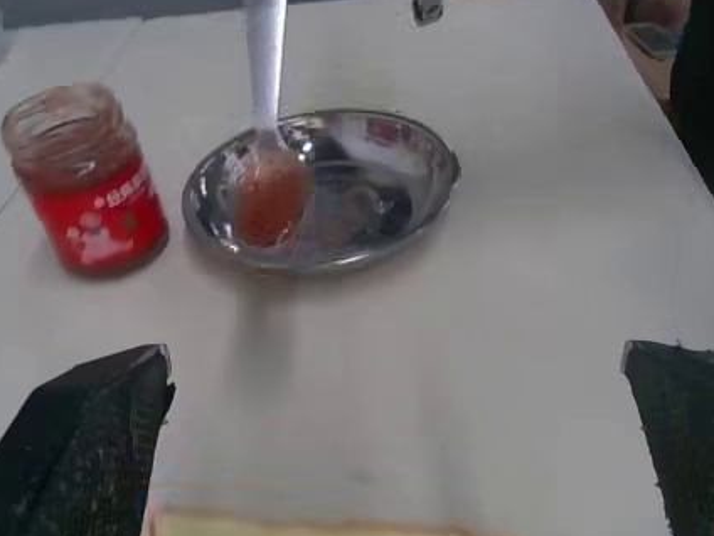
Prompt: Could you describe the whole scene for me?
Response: A white tabletop holds an open glass jar with a red label and a shiny metal dish. A spoon with something reddish on it rests in the dish. Two dark gripper fingers reach in from the lower left and right corners.

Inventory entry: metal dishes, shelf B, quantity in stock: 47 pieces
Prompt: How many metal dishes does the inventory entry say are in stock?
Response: 47 pieces

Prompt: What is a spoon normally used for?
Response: It is normally used for scooping, stirring or eating food.

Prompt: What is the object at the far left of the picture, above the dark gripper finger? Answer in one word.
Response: Jar

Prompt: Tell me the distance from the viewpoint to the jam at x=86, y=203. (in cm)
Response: 29.8 cm

